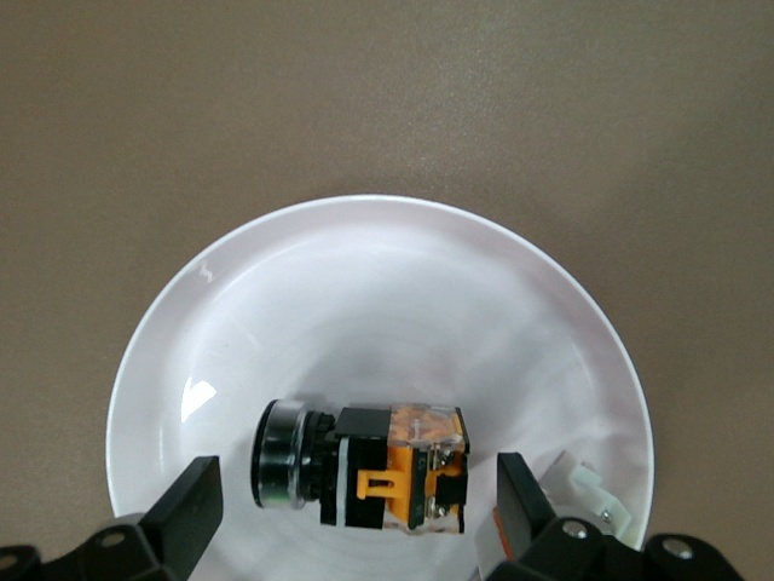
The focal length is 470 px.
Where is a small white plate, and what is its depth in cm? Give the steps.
Position in the image: (334, 303)
Opposite edges: (114, 387), (640, 387)
Span in the image = 640 - 114 = 526 px
Physical span ≈ 17.6 cm
Distance = focal length · physical span / span in the image = 470 · 17.6 / 526 = 15.7 cm
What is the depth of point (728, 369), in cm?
16.7
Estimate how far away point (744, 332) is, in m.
0.165
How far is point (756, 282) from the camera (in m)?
0.163
